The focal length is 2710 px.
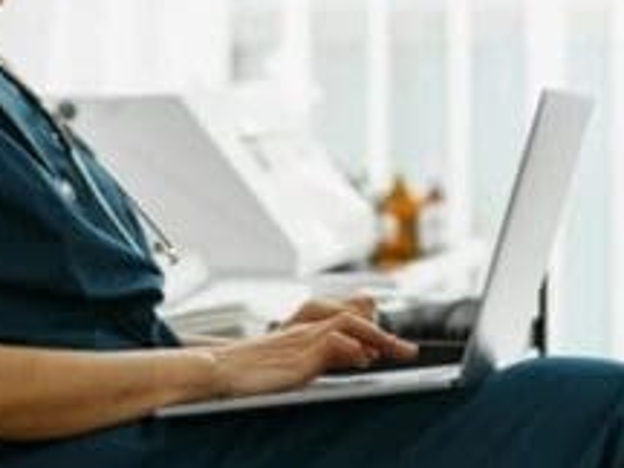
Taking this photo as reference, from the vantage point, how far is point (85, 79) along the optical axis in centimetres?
355

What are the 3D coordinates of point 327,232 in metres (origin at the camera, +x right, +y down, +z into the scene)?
(0.02, 0.00, 3.43)

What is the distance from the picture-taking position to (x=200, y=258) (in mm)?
3311

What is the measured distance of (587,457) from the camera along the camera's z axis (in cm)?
241

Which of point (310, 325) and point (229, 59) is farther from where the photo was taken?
point (229, 59)

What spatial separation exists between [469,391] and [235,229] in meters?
0.93

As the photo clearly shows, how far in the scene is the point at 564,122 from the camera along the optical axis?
2504 millimetres

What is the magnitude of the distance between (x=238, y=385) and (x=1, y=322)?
214 mm

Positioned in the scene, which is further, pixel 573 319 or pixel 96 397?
pixel 573 319

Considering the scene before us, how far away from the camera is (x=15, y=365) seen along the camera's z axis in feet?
7.42

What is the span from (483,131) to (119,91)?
2.02ft

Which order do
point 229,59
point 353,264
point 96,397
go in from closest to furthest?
point 96,397 → point 353,264 → point 229,59

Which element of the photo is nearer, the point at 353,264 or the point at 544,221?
the point at 544,221

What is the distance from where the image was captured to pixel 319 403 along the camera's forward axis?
2.39 meters

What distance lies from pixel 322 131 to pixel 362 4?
205mm

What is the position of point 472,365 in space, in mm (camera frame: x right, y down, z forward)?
(140, 115, 2373)

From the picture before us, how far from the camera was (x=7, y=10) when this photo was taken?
315 centimetres

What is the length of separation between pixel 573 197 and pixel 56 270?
1.80m

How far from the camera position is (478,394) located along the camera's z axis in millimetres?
2407

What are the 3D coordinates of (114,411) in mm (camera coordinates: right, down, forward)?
(-170, 152, 2325)

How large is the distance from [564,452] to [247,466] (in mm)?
282

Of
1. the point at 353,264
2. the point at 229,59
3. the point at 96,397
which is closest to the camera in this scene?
the point at 96,397

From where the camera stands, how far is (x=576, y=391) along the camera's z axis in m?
2.41
